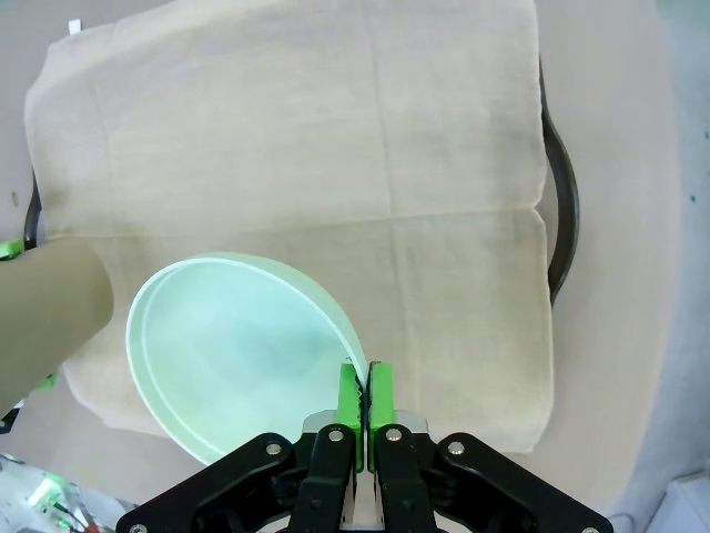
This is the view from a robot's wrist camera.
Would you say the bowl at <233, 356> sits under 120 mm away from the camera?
Nope.
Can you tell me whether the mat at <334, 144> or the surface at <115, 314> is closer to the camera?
mat at <334, 144>
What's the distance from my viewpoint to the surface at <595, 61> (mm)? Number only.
217
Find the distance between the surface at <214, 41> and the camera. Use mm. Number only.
228
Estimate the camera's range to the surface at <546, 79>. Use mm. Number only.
226
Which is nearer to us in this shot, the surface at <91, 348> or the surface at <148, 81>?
surface at <148, 81>
